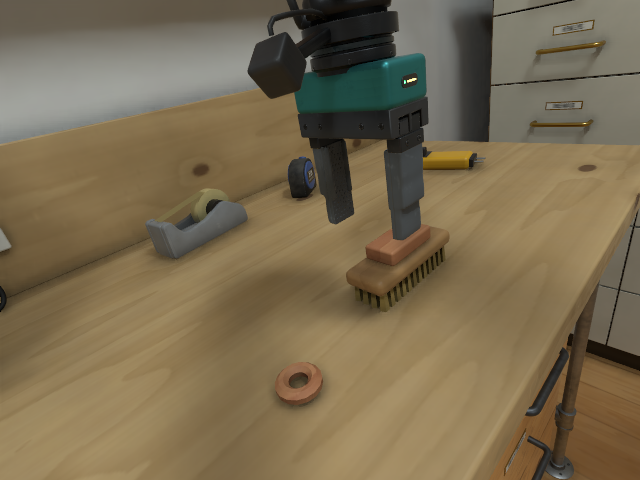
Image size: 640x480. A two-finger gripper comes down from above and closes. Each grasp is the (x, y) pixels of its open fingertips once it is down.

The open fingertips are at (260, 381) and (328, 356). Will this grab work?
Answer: No

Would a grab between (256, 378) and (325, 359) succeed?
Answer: No

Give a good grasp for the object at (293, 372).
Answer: [[263, 399], [335, 375]]

